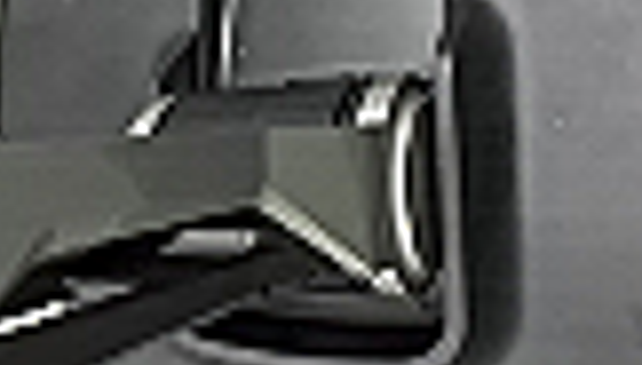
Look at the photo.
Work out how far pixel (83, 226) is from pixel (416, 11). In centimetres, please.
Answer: roughly 31.9 cm
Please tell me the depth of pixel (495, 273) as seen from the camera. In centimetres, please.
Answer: 40.3 cm from the camera.
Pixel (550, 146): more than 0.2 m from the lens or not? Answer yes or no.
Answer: Yes.
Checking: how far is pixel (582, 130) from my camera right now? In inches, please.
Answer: Around 15.2 in.
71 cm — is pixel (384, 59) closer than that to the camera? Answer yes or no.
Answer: Yes.
